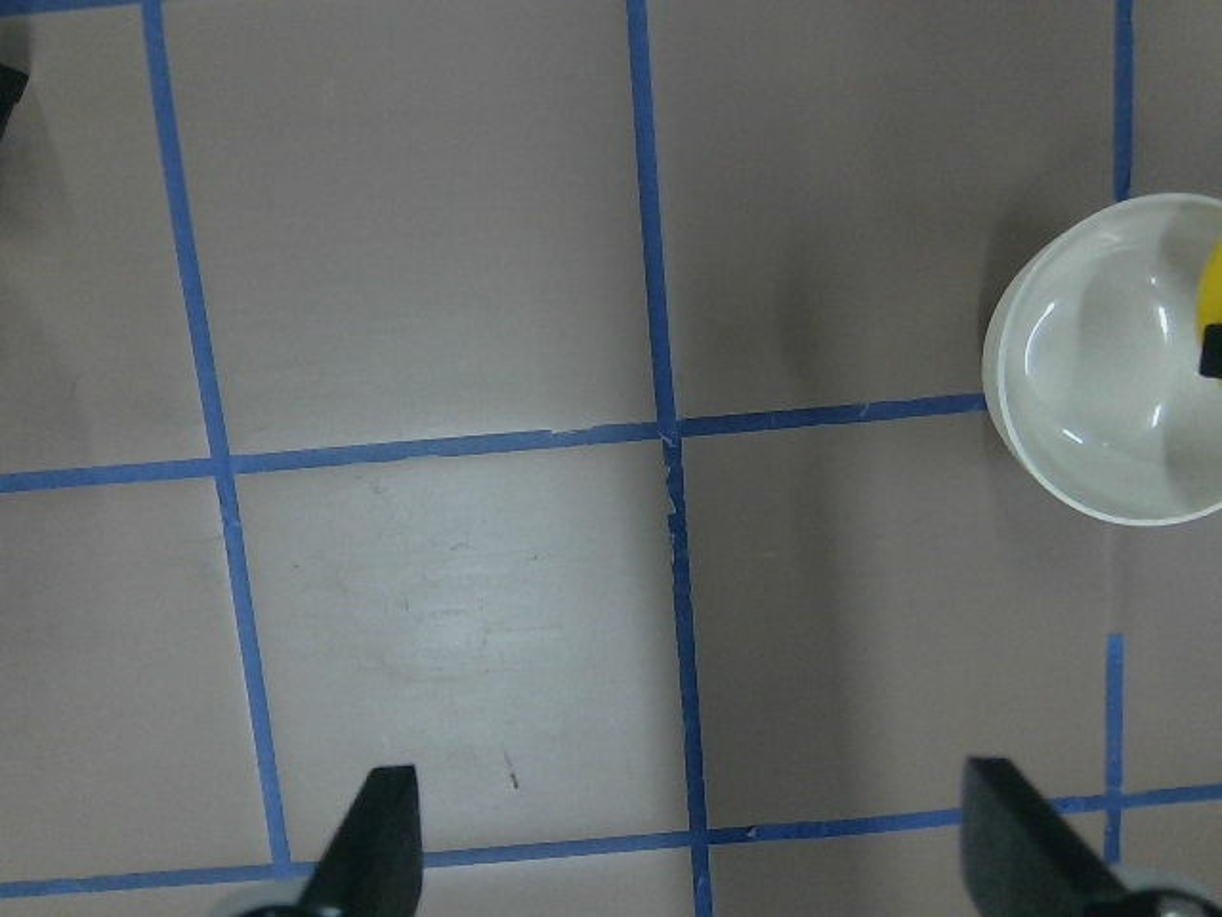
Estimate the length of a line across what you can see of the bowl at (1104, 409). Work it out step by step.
Real size ≈ 14.2 cm
Edges: (1102, 211), (1102, 518)
Size in the image = 518 - 211 = 307 px
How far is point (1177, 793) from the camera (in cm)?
51.4
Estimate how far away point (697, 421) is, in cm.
47.4
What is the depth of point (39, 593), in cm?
48.5
